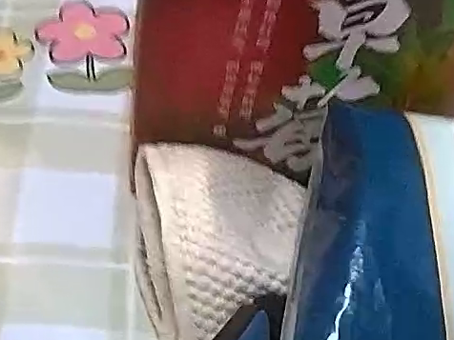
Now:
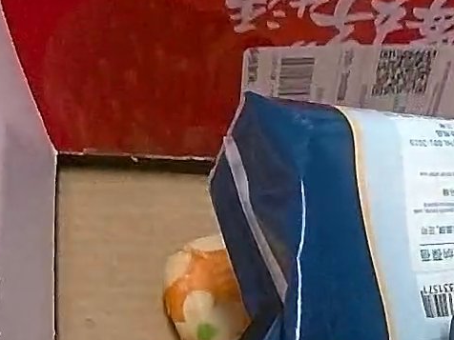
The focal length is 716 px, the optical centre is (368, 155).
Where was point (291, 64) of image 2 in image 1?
out of view
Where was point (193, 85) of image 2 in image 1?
out of view
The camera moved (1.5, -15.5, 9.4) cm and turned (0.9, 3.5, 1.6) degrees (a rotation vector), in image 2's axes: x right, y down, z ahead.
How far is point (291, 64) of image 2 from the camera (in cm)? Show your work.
Same point in image 1: out of view, so can't triangulate
Depth by eye ~ 27.2 cm
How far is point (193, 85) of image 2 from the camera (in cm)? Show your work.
Same point in image 1: out of view, so can't triangulate
Depth by eye ~ 26.9 cm
